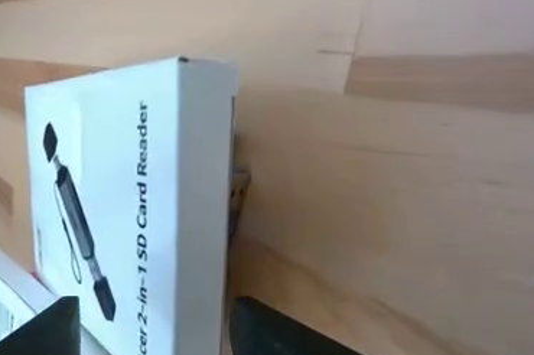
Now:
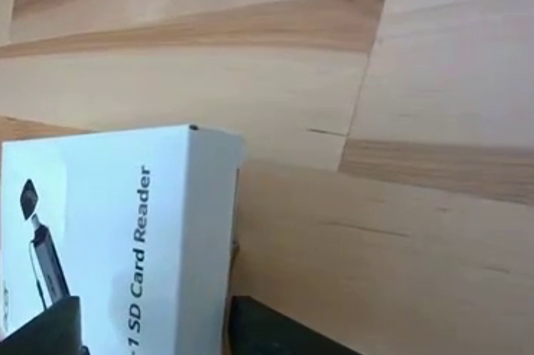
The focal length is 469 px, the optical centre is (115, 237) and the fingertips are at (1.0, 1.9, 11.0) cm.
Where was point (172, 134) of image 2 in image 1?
[165, 68]
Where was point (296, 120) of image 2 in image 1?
[303, 42]
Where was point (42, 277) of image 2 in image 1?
[66, 215]
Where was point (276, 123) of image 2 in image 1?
[282, 48]
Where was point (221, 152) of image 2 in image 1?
[213, 82]
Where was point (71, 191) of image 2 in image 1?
[85, 131]
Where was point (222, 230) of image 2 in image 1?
[219, 159]
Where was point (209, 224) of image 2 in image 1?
[204, 154]
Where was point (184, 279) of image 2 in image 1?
[181, 209]
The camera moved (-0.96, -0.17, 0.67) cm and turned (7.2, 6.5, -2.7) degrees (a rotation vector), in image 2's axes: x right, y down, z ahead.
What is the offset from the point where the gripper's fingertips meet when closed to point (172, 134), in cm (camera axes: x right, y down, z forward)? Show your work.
In image 1: (165, 68)
Lens distortion: small
Corrected for the turn = (165, 68) rotated by (-7.2, -6.5, 2.7) degrees = (117, 134)
Parallax in x = 117 - 172 = -55 px
Pixels from centre = 117 - 115 = 2 px
Depth = (focal length × move right - pixels from centre × move ahead) / parallax = (469 × (-0.96) - 2 × 0.67) / (-55) = (-450.24 - 1.34) / (-55) = -451.58 / (-55) = 8.2 cm
Right of the camera = (x - centre x) × depth / focal length = (172 - 115) × 8.2 / 469 = 1.0 cm
Down from the camera = (y - centre y) × depth / focal length = (134 - 237) × 8.2 / 469 = -1.8 cm
Offset = (right, down, depth) - fingertips = (1.0, -1.8, 8.2) - (1.0, 1.9, 11.0) = (0.0, -3.7, -2.8) cm
Between the fingers? no
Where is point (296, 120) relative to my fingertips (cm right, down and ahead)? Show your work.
In image 1: (303, 42)
Lens distortion: small
Corrected for the turn = (303, 42) rotated by (-7.2, -6.5, 2.7) degrees = (244, 121)
Parallax in x = 244 - 296 = -52 px
Pixels from centre = 244 - 115 = 129 px
Depth = (focal length × move right - pixels from centre × move ahead) / parallax = (469 × (-0.96) - 129 × 0.67) / (-52) = (-450.24 - 86.43) / (-52) = -536.67 / (-52) = 10.3 cm
Right of the camera = (x - centre x) × depth / focal length = (296 - 115) × 10.3 / 469 = 4.0 cm
Down from the camera = (y - centre y) × depth / focal length = (120 - 237) × 10.3 / 469 = -2.6 cm
Offset = (right, down, depth) - fingertips = (4.0, -2.6, 10.3) - (1.0, 1.9, 11.0) = (3.0, -4.5, -0.7) cm
Between the fingers? no
